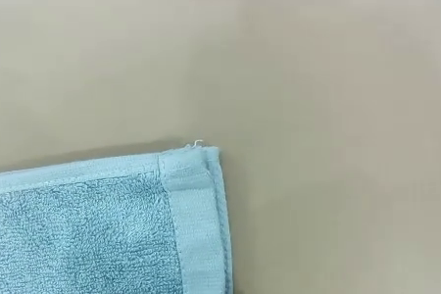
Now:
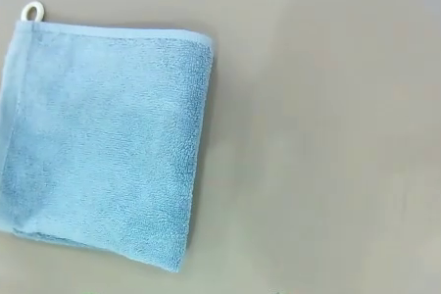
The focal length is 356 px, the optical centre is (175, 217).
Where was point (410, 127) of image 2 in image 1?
[303, 238]
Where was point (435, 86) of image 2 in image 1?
[347, 145]
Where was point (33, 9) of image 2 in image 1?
out of view
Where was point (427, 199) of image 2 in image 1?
out of view
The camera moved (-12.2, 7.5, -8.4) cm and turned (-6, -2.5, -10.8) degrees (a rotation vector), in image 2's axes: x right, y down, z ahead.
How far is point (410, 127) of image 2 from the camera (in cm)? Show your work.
Match in image 1: (303, 238)
Lens distortion: too large to triangulate
Depth by eye ≈ 22.9 cm
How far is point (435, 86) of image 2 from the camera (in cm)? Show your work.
Match in image 1: (347, 145)
Lens distortion: too large to triangulate
Depth by eye ≈ 21.5 cm
